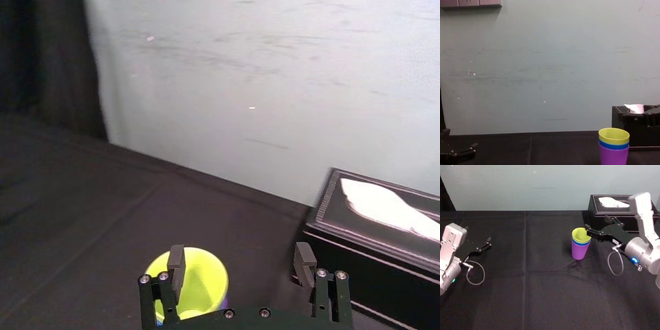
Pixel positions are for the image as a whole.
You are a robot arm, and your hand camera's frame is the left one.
Query: Farther one, the point at (318, 10) or the point at (204, 288)?
Result: The point at (318, 10)
Query: Between the yellow-green cup at (201, 287) and the black tissue box at (375, 237), what's the distance (inches)?
Result: 6.8 inches
Query: What's the spatial distance between the point at (122, 41) and the point at (149, 179) (inches)?
Result: 20.3 inches
Query: Camera distance of the black tissue box at (375, 237) (inches)?
Result: 10.2 inches
Query: What is the distance between the point at (204, 288) and the point at (323, 216), measured point to point (inches)?
Result: 5.5 inches
Query: When you look at this picture and think about how far things are from the camera, which would you say is nearer, the point at (323, 216) or the yellow-green cup at (201, 287)?
Result: The yellow-green cup at (201, 287)
